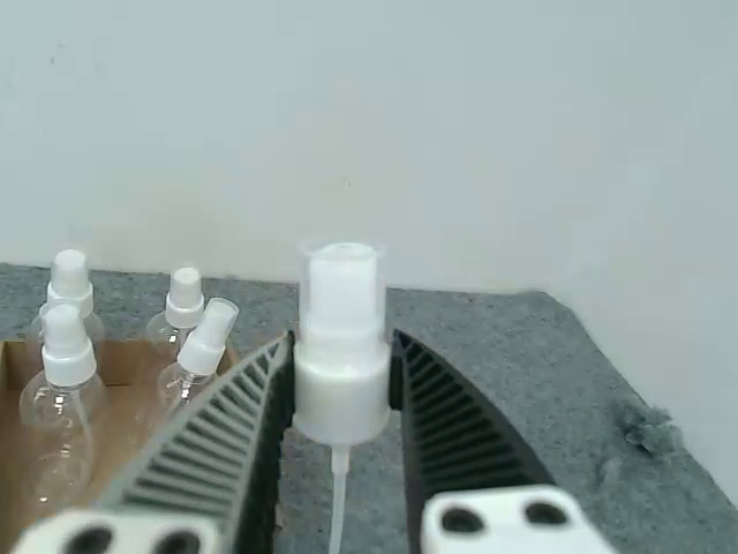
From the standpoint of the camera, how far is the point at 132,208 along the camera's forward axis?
536 mm

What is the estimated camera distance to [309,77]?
0.50m

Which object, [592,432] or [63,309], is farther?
[592,432]

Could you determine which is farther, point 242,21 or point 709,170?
point 709,170

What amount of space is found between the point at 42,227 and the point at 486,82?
1.553 feet

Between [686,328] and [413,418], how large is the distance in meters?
0.66

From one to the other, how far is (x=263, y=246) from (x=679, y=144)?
50.1cm

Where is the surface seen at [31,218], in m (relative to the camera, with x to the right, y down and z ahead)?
(-0.324, -0.059, 0.506)

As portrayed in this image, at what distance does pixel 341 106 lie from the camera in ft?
1.73

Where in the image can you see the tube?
(339,498)

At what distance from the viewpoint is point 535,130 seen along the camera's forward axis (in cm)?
60.9

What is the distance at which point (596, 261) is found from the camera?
76.1cm

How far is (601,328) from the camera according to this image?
0.76 meters

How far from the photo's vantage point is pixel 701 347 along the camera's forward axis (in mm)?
623

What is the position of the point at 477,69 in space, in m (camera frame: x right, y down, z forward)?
(0.115, -0.215, 0.536)

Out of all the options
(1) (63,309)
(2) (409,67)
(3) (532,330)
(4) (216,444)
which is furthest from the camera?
(3) (532,330)

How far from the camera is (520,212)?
69.7 centimetres

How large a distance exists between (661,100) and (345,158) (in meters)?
0.38
